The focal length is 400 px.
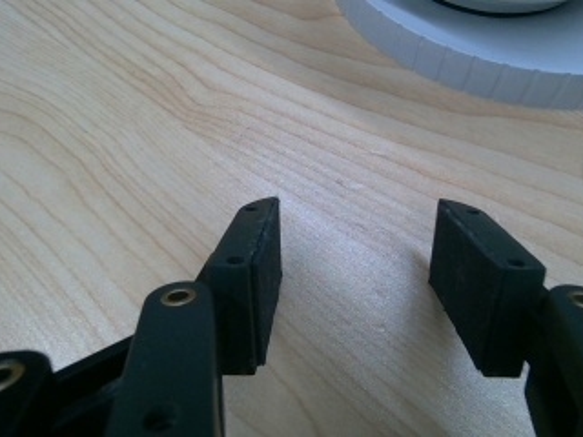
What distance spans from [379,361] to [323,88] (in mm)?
97

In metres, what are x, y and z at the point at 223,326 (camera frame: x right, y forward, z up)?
(-0.012, 0.073, -0.020)

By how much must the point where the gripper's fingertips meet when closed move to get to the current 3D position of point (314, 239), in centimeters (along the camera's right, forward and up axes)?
(-1.2, 0.4, 0.0)

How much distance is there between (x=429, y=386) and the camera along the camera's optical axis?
93 mm

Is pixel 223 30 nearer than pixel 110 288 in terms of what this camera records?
No

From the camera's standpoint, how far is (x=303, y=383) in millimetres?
96

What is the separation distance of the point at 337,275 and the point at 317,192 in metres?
0.028

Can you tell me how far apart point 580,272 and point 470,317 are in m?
0.054

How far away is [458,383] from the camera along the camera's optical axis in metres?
0.093

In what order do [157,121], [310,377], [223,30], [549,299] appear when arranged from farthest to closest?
1. [223,30]
2. [157,121]
3. [310,377]
4. [549,299]

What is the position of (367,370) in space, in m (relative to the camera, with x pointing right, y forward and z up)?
(0.019, 0.096, -0.037)

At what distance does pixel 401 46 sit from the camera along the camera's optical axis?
144 mm

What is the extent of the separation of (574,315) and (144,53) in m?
0.166

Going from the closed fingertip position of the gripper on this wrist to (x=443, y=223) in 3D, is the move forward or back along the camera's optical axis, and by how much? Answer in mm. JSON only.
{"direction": "back", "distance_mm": 24}

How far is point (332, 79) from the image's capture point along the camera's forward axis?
148 mm

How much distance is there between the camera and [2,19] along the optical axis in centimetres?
17.7

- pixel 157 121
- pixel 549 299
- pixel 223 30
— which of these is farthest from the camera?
pixel 223 30

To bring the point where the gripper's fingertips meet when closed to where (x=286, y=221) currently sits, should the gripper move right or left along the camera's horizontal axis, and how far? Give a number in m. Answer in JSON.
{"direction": "left", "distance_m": 0.020}

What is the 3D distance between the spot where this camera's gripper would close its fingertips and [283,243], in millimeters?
21

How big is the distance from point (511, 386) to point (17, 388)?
0.320ft

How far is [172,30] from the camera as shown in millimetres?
168

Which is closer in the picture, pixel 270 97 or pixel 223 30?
pixel 270 97

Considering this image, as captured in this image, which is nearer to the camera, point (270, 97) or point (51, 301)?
point (51, 301)

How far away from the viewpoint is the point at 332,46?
0.157m

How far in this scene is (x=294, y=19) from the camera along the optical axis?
16.8 cm

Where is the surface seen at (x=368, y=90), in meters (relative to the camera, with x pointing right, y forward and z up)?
(0.029, 0.144, 0.047)

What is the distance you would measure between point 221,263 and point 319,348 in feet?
0.140
